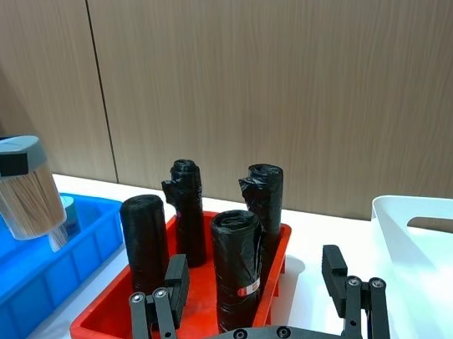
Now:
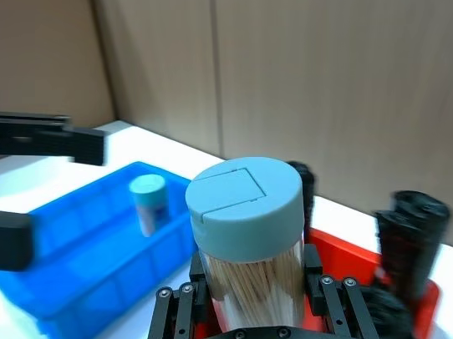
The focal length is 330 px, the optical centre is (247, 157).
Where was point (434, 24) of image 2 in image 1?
[263, 61]
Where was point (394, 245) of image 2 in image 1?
[254, 198]
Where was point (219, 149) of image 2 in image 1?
[115, 176]
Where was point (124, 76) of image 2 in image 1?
[4, 121]
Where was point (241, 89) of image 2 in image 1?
[131, 120]
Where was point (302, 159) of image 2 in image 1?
hidden
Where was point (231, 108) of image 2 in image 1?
[123, 137]
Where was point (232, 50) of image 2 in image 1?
[119, 88]
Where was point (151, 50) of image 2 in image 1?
[36, 94]
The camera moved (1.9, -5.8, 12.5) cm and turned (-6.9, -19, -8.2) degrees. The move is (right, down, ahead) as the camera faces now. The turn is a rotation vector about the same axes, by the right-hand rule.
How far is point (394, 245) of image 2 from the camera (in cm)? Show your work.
In image 1: (254, 198)
Lens distortion: small
Without the rotation = (254, 198) rotated by (6.9, 19, 8.2) degrees = (364, 168)
Shift in y = 168 - 245 = -77 px
Pixels from centre = 168 - 157 = 11 px
Depth = (focal length × move down - pixels from centre × move ahead) / shift = (330 × (-5.8) - 11 × 12.5) / (-77) = (-1914 - 137.5) / (-77) = -2051.5 / (-77) = 26.6 cm
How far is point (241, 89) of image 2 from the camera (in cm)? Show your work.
In image 1: (131, 120)
Lens distortion: small
Without the rotation = (131, 120) rotated by (6.9, 19, 8.2) degrees = (252, 74)
Shift in y = 74 - 89 = -15 px
Pixels from centre = 74 - 157 = -83 px
Depth = (focal length × move down - pixels from centre × move ahead) / shift = (330 × (-5.8) - (-83) × 12.5) / (-15) = (-1914 - (-1037.5)) / (-15) = -876.5 / (-15) = 58.4 cm
